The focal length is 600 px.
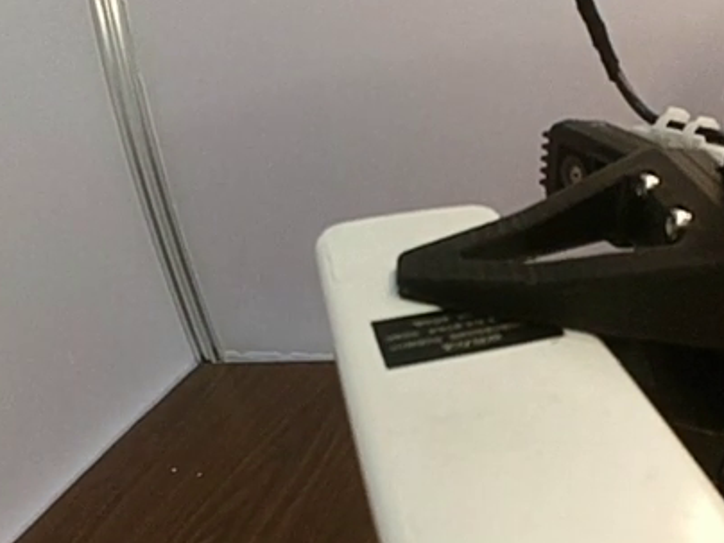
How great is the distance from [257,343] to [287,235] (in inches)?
7.01

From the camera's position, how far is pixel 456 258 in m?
0.132

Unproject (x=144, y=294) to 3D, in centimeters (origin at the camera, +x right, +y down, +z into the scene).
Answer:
(-29.3, 2.7, 77.9)

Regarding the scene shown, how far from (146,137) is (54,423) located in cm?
38.7

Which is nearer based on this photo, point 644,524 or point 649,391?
point 644,524

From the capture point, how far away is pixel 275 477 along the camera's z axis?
1.699 ft

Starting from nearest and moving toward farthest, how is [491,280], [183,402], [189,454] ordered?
[491,280] < [189,454] < [183,402]

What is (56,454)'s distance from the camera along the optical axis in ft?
2.005

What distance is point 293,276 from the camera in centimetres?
77.4

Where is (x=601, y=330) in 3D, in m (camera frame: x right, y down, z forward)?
(0.047, 0.011, 0.112)

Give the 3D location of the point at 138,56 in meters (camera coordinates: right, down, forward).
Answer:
(-0.308, -0.290, 0.755)

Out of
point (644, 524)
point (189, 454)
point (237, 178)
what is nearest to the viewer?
point (644, 524)

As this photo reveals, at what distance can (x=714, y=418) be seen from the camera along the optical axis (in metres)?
0.114

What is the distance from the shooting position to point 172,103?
2.483ft

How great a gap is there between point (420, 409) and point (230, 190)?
70.0 centimetres

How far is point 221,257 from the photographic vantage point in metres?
0.814

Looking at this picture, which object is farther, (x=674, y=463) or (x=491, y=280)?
(x=491, y=280)

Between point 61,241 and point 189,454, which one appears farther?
point 61,241

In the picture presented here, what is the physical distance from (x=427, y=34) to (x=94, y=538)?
1.929 ft

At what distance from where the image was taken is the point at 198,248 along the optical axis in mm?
826

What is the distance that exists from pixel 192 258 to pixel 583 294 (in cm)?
78.0

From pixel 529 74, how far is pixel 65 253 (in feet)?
1.821

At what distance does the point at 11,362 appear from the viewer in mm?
582
